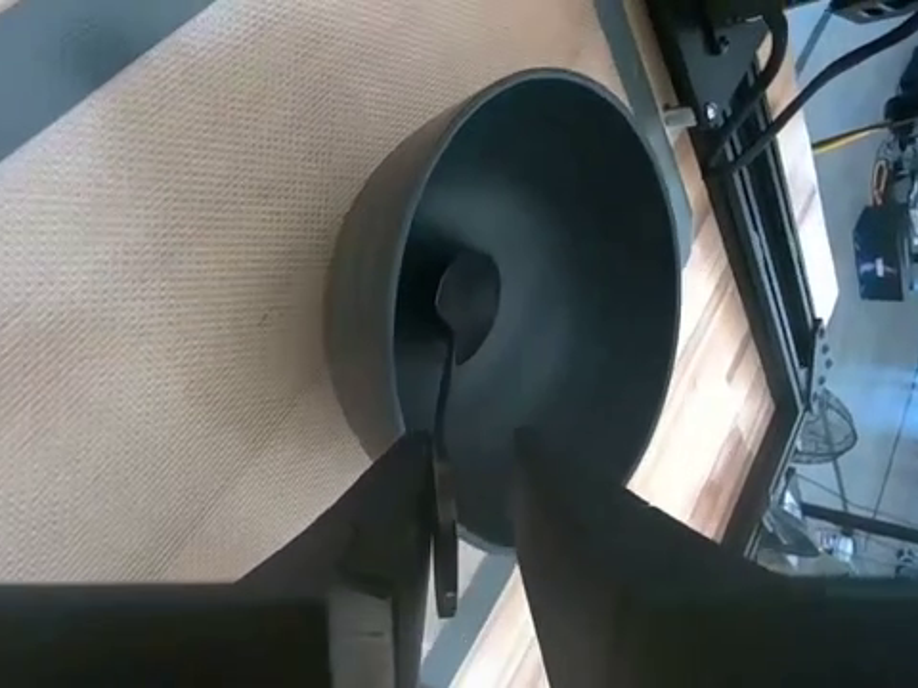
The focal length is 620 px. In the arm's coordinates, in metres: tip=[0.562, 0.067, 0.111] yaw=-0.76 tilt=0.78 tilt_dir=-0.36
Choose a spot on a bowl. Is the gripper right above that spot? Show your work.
Bowl: pixel (553, 228)
Where the gripper would land: (201, 383)
Error right in the picture: about 0.132 m
Error up in the picture: about 0.055 m
Picture right, in the arm's axes = (cos(yaw), sin(yaw)) = (cos(-0.76), sin(-0.76)) = (0.725, -0.689)
Picture up, in the arm's axes = (-sin(yaw), cos(yaw)) = (0.689, 0.725)
Move = error right * picture right + error up * picture up = 0.132 * (0.725, -0.689) + 0.055 * (0.689, 0.725) = (0.134, -0.051) m
Target = tip + move = (0.562, 0.067) + (0.134, -0.051) = (0.696, 0.016) m
Length of the move = sqrt(0.134^2 + (-0.051)^2) = 0.143 m
Lined up (within 0.02 m)? 0.143 >= 0.02, so no
